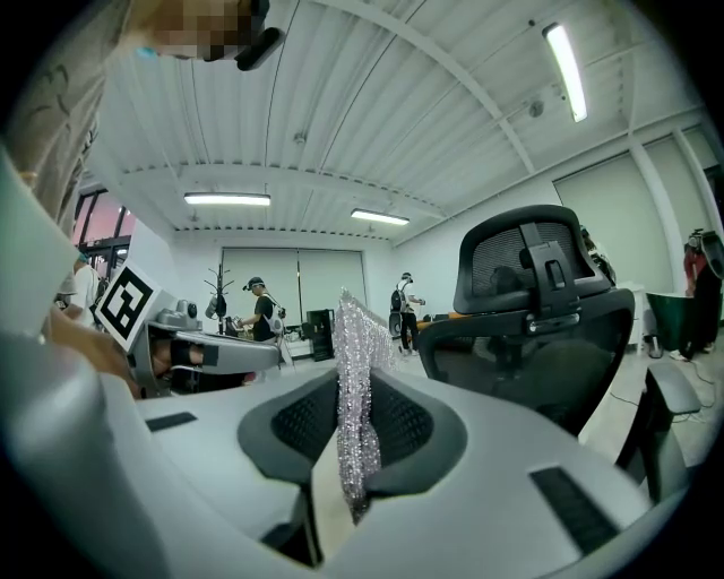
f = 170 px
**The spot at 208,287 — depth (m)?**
2.831

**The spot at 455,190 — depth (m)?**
2.629

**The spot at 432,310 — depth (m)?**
3.952

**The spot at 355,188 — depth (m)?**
2.368

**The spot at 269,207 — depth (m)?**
2.729

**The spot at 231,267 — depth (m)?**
3.295

